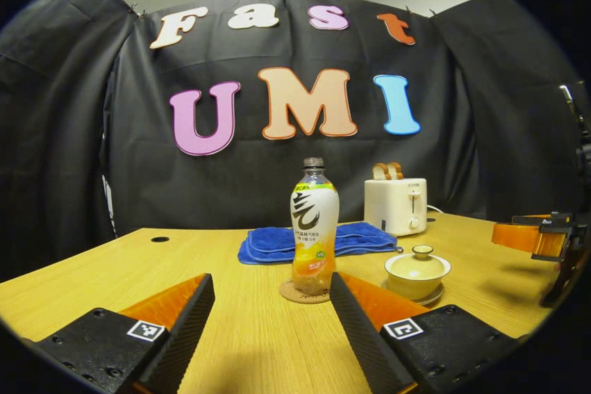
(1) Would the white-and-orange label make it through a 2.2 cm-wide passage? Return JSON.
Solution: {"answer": false}
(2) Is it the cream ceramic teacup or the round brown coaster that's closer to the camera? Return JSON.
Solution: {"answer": "cream ceramic teacup"}
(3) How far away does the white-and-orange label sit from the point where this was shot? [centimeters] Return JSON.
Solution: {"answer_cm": 24.9}
